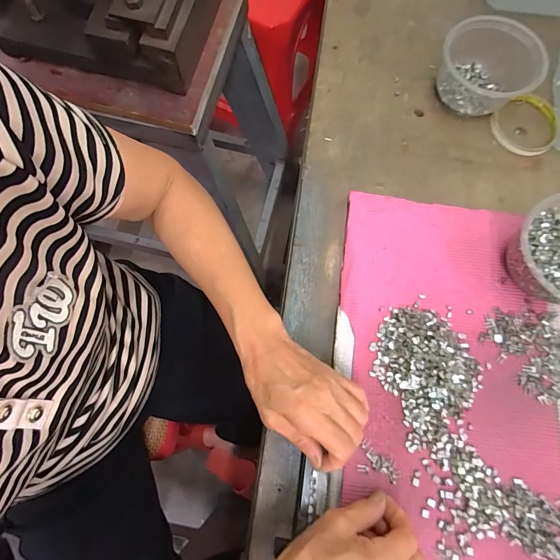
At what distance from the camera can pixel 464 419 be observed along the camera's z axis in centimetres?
36.4

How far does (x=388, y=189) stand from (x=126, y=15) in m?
0.383

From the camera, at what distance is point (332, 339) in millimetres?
385

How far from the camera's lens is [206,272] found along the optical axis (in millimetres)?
345

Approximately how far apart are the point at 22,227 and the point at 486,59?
55.5cm

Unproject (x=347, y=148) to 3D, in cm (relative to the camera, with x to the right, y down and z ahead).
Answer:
(8.4, -16.7, 44.4)

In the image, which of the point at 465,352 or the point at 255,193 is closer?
the point at 465,352

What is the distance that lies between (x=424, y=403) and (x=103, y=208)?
1.154ft

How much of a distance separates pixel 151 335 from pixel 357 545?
31.8cm

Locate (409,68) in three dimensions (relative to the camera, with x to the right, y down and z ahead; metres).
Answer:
(0.173, -0.286, 0.476)

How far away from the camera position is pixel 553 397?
0.375 meters

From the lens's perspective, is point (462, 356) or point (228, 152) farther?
point (228, 152)

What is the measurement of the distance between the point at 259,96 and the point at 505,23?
0.477 meters

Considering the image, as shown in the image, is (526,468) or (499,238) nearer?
(526,468)

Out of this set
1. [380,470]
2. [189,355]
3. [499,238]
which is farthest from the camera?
[189,355]

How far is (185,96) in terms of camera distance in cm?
49.1

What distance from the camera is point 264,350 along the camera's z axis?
0.321 metres

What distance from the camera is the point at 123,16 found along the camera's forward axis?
40.2cm

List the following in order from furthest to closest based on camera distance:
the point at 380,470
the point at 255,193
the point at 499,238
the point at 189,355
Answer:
the point at 255,193, the point at 189,355, the point at 499,238, the point at 380,470

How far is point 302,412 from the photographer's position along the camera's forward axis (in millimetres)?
290

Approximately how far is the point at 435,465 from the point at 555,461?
0.378ft

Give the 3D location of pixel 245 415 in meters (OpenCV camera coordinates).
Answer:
(-0.058, 0.217, 0.572)

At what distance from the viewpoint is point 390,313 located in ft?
1.263
